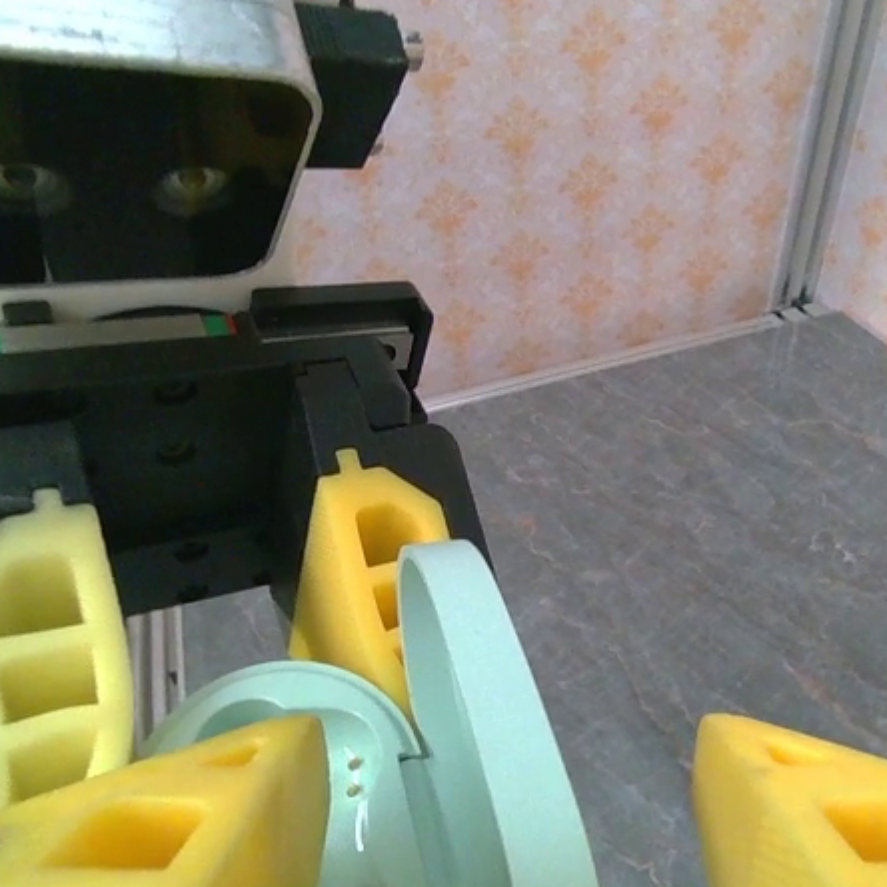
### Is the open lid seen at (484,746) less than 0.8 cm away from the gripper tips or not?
no

